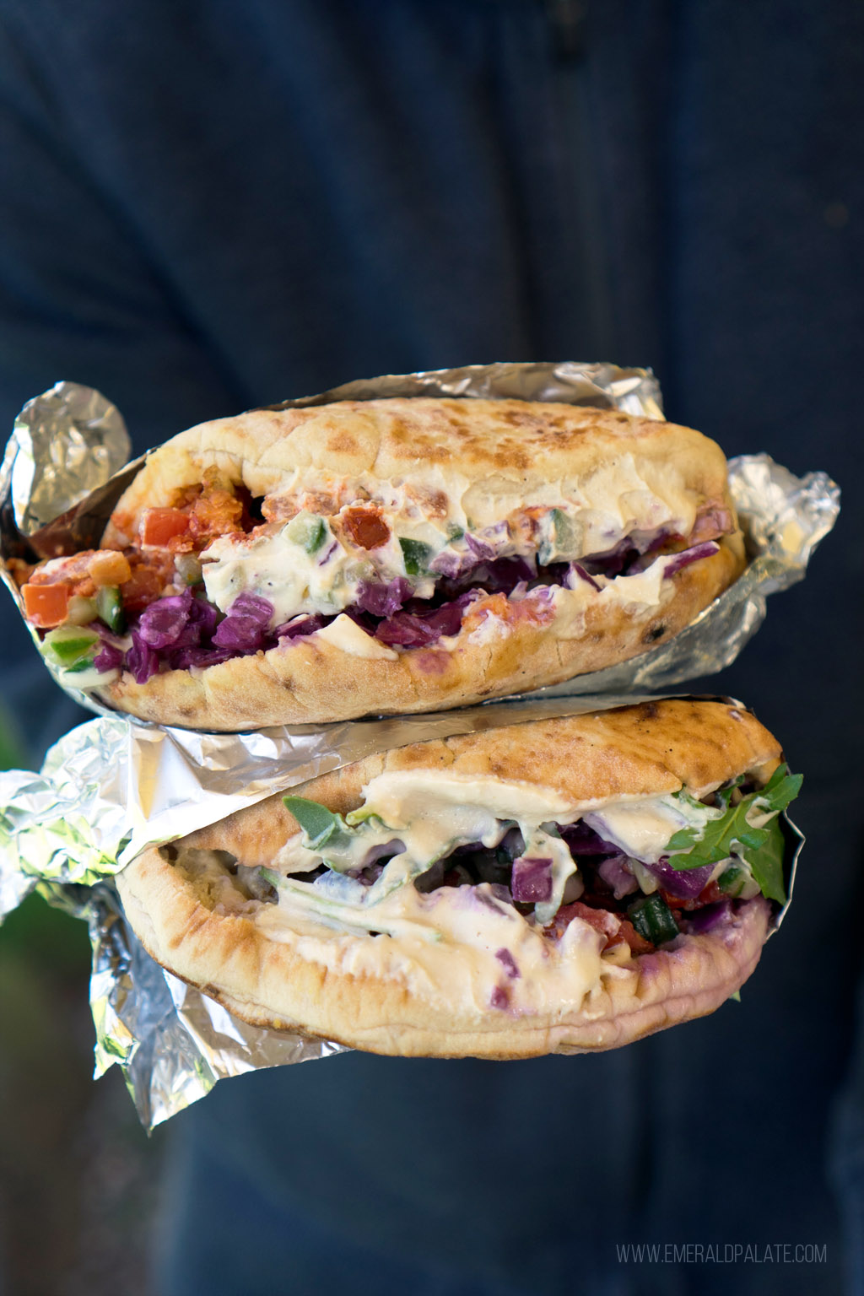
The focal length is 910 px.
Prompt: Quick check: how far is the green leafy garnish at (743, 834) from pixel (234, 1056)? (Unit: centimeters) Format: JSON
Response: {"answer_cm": 13.8}

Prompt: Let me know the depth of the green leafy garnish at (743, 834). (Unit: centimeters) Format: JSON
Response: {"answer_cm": 21.2}

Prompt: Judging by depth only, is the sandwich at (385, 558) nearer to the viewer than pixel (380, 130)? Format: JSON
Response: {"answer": true}

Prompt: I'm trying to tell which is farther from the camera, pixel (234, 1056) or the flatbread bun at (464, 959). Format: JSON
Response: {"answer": "pixel (234, 1056)"}

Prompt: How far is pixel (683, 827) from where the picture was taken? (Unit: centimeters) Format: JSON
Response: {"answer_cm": 21.1}

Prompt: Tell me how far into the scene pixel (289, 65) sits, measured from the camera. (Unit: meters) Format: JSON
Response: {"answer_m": 0.297}

